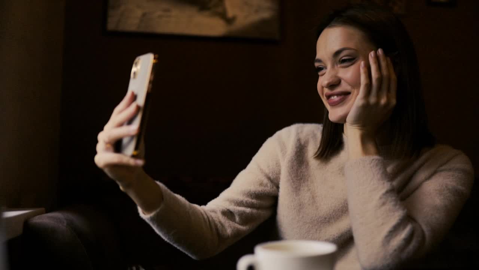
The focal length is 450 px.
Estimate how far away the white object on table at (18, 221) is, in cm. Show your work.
Endpoints: (2, 213), (44, 213)
Real span ≈ 10.3 cm
Span in pixels = 44 - 2 = 42 px
Distance from the camera = focal length · real span / span in pixels = 450 · 10.3 / 42 = 110.4 cm
